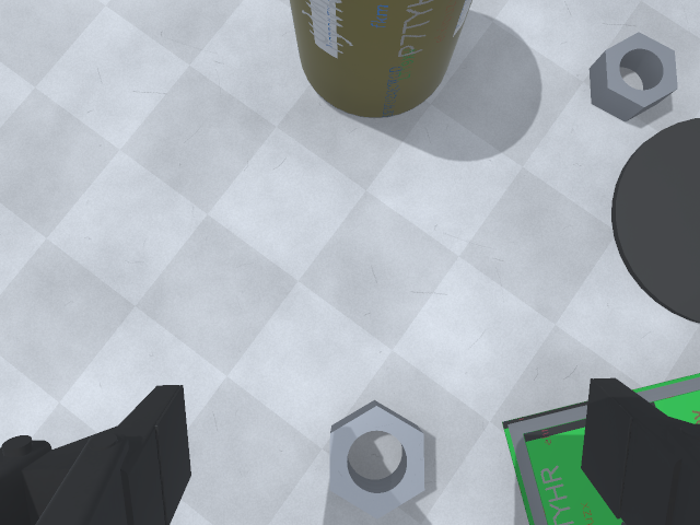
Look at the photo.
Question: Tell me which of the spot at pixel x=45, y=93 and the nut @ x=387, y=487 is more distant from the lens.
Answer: spot at pixel x=45, y=93

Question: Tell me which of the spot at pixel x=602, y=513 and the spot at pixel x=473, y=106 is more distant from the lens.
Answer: spot at pixel x=473, y=106

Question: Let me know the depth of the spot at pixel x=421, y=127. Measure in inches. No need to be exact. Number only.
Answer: 10

